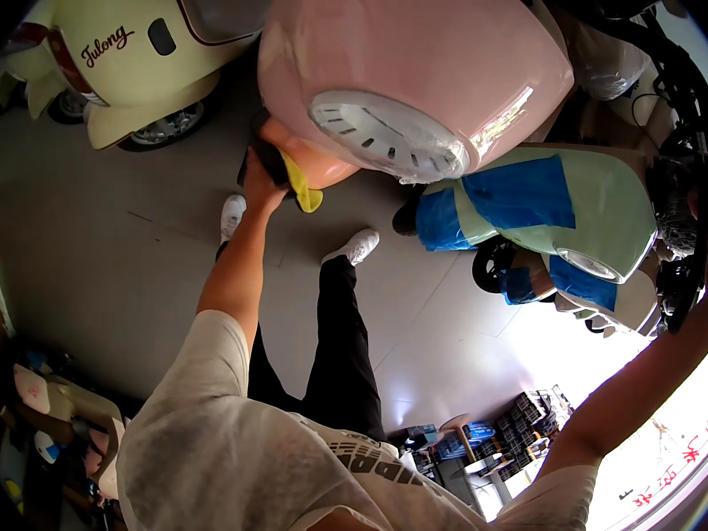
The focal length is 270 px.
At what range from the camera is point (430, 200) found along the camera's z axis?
760 millimetres

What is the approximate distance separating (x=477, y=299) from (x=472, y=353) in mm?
661

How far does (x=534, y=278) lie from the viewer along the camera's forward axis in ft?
3.392

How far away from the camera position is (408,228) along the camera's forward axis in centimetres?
96.4

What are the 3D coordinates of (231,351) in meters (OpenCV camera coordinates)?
(-0.141, 0.099, 0.281)

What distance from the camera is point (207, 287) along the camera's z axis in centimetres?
35.2

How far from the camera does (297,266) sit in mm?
1284

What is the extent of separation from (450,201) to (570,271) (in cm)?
49.5

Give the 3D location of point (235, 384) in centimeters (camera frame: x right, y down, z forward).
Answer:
(-13.2, 13.1, 26.2)

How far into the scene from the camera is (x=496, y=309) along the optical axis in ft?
5.784

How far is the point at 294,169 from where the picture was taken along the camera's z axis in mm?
541

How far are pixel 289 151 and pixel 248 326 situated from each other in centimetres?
44.6

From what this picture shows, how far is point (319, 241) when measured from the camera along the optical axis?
48.69 inches

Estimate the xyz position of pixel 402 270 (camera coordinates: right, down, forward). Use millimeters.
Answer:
(240, 24, 1340)

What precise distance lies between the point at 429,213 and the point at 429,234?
2.48 inches

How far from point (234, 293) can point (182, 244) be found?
3.424 feet

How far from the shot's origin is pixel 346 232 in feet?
3.959
